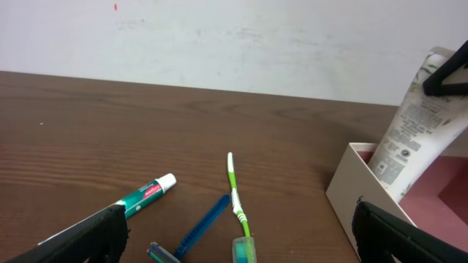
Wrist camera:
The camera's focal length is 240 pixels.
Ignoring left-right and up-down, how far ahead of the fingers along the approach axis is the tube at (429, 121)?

Around 124mm.

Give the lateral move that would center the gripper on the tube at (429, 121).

Right by 175mm.

